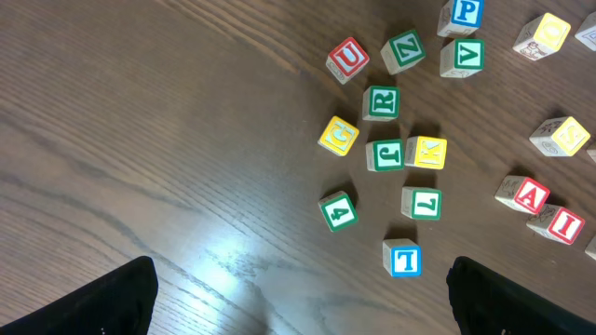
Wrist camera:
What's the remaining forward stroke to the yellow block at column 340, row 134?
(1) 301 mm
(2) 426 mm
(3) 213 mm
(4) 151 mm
3
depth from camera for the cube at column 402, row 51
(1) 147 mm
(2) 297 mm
2
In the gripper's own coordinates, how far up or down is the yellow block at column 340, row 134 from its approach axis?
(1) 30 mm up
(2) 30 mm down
2
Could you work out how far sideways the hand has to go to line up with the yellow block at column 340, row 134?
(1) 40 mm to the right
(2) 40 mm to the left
1
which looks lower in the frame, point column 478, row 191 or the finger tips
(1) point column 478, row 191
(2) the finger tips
2
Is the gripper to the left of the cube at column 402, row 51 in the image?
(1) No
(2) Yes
2
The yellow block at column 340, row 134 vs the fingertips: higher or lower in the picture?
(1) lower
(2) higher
2
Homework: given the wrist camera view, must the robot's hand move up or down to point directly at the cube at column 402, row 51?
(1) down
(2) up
2
